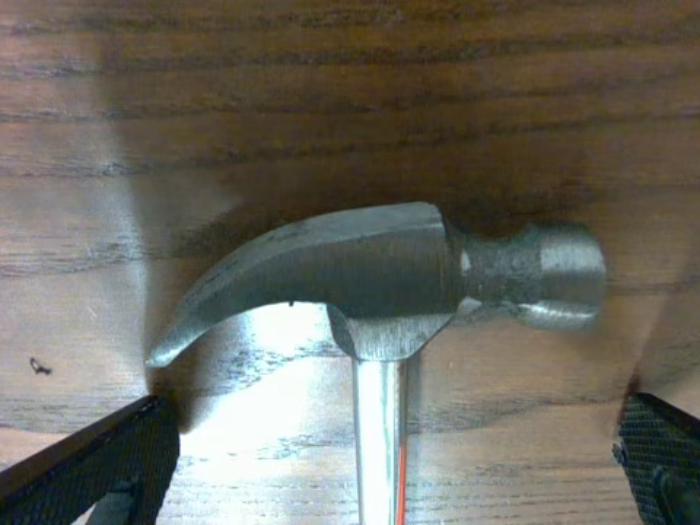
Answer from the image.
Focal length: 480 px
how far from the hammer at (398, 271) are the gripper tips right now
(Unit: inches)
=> 1.8
